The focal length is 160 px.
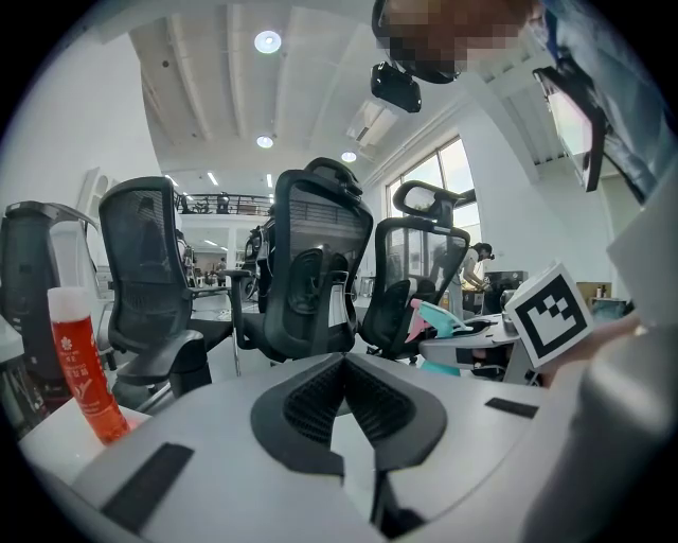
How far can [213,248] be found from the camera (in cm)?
480.3

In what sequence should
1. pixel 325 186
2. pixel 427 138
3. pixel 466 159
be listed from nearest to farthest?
pixel 325 186, pixel 466 159, pixel 427 138

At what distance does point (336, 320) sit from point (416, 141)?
4828 millimetres

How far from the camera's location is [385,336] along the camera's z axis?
2.438 feet

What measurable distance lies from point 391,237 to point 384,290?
0.252 metres

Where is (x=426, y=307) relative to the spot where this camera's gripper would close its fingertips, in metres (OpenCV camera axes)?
(0.116, -0.005, 0.099)

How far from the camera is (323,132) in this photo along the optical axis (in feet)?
13.209

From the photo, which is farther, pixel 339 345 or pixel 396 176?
pixel 396 176

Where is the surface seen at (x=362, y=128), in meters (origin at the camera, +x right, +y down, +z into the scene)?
(0.630, -3.828, 3.376)

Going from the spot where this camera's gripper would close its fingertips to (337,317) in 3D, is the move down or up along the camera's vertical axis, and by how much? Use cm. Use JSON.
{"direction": "down", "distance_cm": 11.6}

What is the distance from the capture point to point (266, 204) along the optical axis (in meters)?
5.119

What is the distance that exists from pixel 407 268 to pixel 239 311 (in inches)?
29.65

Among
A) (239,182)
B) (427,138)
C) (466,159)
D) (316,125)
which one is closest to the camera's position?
(466,159)

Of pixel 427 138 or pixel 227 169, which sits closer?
pixel 427 138

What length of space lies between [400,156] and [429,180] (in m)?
1.084

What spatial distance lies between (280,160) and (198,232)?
12.325 feet

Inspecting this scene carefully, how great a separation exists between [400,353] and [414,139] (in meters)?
4.741

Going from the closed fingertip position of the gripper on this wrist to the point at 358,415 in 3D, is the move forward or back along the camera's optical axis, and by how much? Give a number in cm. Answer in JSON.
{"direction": "back", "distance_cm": 2.2}

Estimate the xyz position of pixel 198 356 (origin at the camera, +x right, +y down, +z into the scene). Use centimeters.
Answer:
(-12.6, 7.6, 10.6)

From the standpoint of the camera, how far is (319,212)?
1.805 ft

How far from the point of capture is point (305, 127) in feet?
12.741

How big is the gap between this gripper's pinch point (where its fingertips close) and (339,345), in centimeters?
55.6

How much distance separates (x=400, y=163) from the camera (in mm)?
4014

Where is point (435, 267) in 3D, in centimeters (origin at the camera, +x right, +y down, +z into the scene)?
(46.2, -2.4, 69.6)

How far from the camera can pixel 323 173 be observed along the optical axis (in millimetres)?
571

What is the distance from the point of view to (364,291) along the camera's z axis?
3789 mm

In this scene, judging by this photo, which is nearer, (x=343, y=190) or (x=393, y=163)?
(x=343, y=190)
